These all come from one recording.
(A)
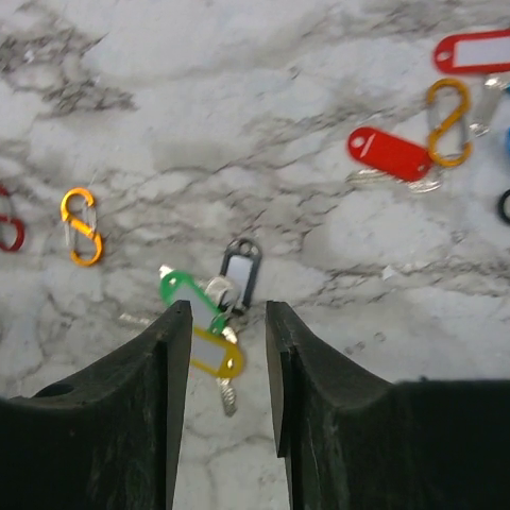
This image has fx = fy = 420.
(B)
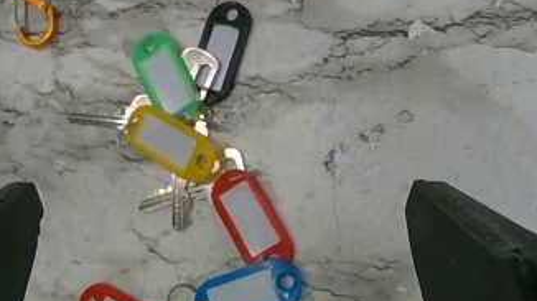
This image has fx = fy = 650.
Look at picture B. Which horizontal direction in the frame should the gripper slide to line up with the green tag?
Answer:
Left
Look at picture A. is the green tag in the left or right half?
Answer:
Left
